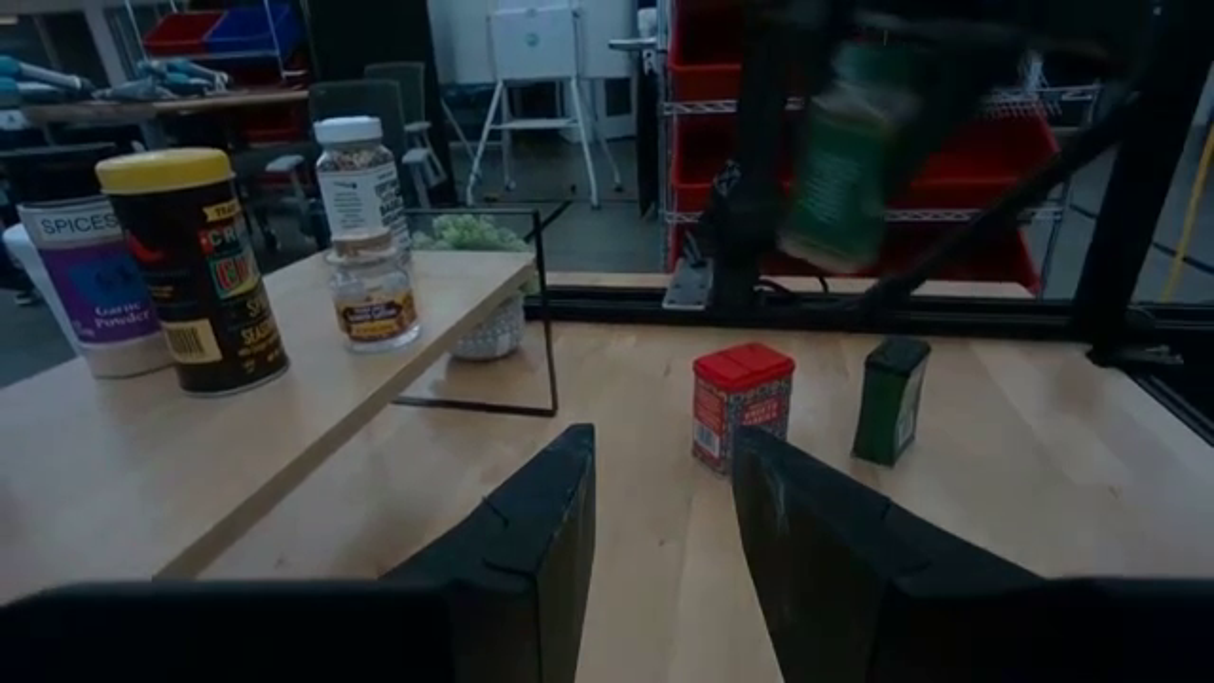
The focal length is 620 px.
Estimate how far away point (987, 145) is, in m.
1.83
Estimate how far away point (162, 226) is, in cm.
25.5
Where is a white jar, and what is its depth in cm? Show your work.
Pixel: (355, 164)
Endpoints: (323, 198), (399, 183)
Size in pixels = √((399 - 323)² + (198 - 183)²) = 77 px
Real size ≈ 5.4 cm
Distance from the camera = focal length · real size / size in pixels = 620 · 5.4 / 77 = 43.5 cm
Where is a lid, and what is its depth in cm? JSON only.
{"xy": [744, 367], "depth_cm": 43.2}
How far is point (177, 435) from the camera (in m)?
0.26
